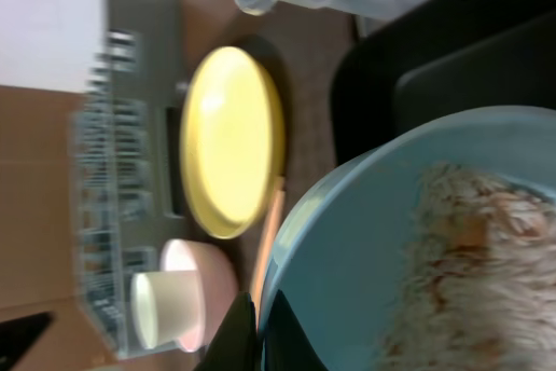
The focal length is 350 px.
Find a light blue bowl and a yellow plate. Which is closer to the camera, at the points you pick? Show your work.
Light blue bowl: pixel (346, 232), depth ≈ 11.1 cm
Yellow plate: pixel (233, 138), depth ≈ 35.3 cm
Comparison: 11.1 < 35.3
Closer to the camera: light blue bowl
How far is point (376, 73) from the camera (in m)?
0.190
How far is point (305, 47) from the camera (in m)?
0.260
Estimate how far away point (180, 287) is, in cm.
34.7
